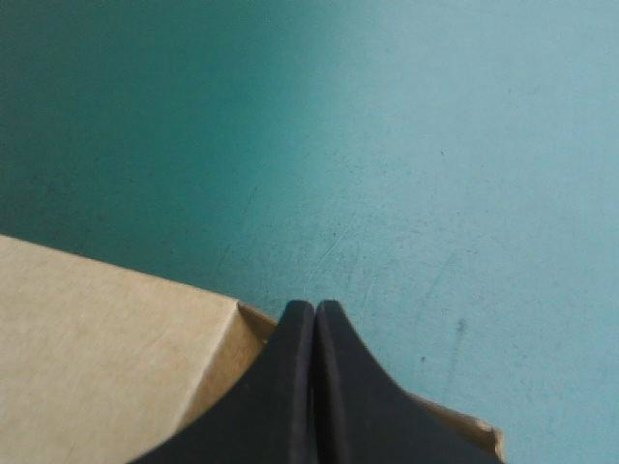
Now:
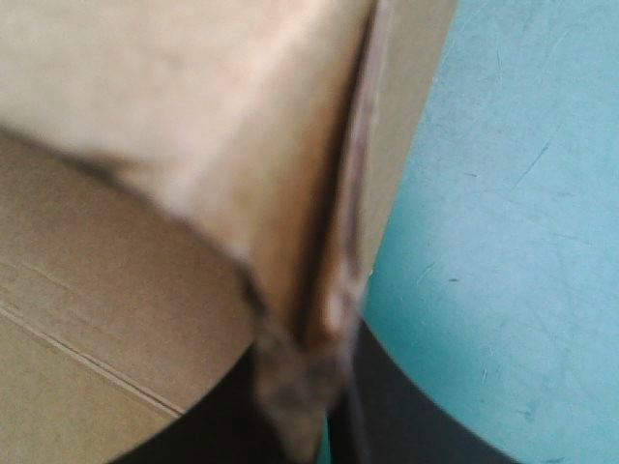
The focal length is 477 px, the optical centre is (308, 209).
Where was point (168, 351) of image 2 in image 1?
out of view
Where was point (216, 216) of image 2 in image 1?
out of view
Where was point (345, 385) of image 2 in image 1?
on the gripper
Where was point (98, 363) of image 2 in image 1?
out of view
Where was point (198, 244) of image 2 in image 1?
out of view
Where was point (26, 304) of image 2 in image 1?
out of view
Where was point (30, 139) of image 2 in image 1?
out of view
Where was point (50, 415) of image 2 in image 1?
out of view
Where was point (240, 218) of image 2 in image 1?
out of view
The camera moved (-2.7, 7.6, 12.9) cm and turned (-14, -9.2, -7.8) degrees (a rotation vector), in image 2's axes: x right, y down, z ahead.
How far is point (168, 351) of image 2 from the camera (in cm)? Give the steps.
Same point in image 1: out of view, so can't triangulate
Estimated depth ≈ 19.7 cm
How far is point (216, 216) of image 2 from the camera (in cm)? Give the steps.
Same point in image 1: out of view, so can't triangulate
Estimated depth ≈ 18.1 cm
